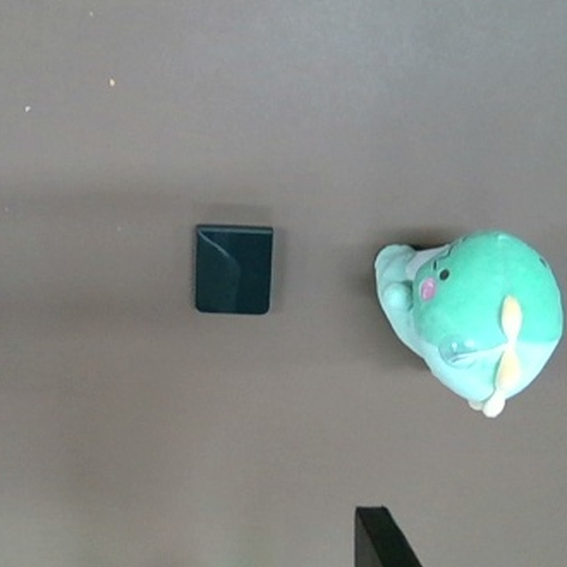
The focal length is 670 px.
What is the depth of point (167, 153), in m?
0.615
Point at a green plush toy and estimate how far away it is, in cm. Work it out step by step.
Location: (476, 303)
Edges: (420, 352), (527, 245)
Size in the image = √((527 - 420)² + (352 - 245)²) = 151 px
Physical size ≈ 10.6 cm
Depth = focal length × physical size / size in the image = 670 × 10.6 / 151 = 47.0 cm
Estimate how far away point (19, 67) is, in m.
0.605
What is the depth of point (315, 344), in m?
0.651
